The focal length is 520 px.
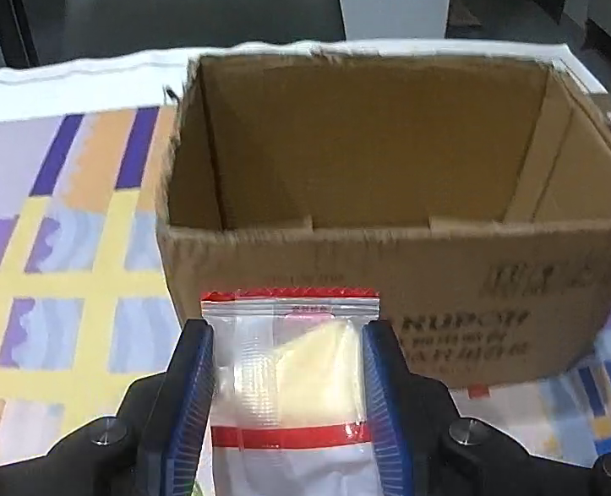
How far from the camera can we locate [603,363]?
0.319 m

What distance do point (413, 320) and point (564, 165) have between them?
6.12 inches

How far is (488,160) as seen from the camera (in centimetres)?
35.1

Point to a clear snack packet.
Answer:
[293, 416]

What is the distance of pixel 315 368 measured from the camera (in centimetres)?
12.2

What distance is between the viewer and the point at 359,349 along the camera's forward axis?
0.409ft

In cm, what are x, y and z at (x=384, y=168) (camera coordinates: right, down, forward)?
(5.5, -5.5, 35.5)

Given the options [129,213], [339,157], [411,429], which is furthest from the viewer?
[129,213]

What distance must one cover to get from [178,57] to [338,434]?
1.935ft

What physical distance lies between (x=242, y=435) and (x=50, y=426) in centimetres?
23.9

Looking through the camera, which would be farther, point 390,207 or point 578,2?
point 578,2

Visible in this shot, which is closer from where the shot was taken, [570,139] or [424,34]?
[570,139]

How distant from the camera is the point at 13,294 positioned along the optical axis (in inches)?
14.07

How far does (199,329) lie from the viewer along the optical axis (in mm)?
115

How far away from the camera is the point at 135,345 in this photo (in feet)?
1.099

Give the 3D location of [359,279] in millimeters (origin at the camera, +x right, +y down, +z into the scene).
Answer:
(22, 13, 213)

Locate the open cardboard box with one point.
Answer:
[403, 221]

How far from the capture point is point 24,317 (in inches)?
13.58

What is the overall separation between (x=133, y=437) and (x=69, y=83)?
2.011ft
